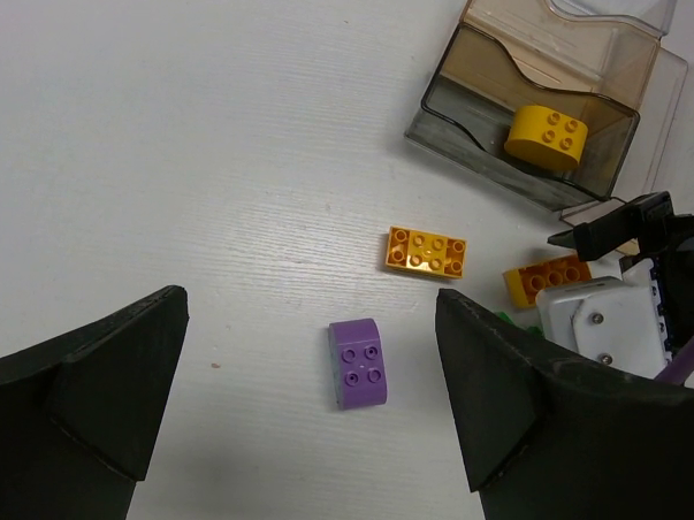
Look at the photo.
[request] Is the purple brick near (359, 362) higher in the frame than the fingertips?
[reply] no
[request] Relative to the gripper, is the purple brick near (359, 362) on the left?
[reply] no
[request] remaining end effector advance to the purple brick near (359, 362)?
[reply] ~56 millimetres
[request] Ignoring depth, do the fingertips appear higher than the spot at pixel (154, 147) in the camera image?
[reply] no
